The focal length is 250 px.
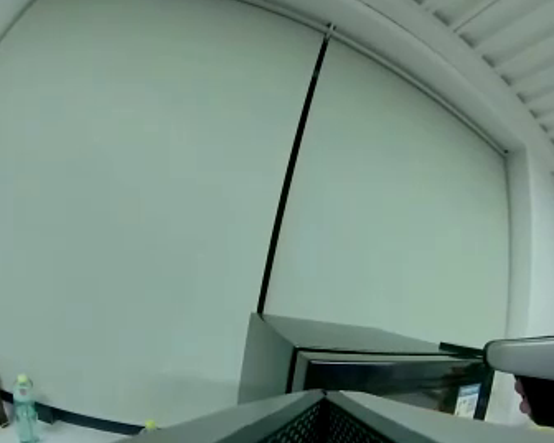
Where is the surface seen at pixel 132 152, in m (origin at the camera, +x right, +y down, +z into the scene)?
(-0.548, -0.273, 0.924)

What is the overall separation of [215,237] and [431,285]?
110.6 centimetres

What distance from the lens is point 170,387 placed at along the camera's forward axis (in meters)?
0.764

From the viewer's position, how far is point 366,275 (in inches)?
41.96

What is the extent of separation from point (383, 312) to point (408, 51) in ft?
5.149

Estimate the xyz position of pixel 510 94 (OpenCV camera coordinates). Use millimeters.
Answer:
(1752, -1129, 1401)

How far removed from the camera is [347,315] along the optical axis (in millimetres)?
1002

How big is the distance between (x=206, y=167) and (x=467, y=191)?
1560mm

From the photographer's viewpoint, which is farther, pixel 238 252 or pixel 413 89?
pixel 413 89

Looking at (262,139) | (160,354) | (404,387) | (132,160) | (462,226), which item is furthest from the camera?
(462,226)

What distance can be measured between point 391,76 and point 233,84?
999mm

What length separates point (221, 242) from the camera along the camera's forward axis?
0.935m

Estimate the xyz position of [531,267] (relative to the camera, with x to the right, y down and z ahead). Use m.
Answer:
(1.775, 0.246, 1.180)

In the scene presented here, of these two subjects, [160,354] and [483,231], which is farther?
[483,231]

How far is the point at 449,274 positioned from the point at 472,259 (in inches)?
10.49

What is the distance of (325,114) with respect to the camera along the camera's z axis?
3.936 feet

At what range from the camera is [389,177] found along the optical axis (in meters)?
1.219

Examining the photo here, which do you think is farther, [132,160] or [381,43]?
[381,43]

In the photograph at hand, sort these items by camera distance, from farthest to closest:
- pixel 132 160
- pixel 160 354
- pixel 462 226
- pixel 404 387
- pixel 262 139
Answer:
pixel 462 226 → pixel 262 139 → pixel 132 160 → pixel 160 354 → pixel 404 387

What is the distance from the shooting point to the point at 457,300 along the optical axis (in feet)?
3.833

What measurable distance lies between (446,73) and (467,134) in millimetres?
487

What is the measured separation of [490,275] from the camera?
128.7 centimetres

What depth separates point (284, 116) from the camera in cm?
112.1
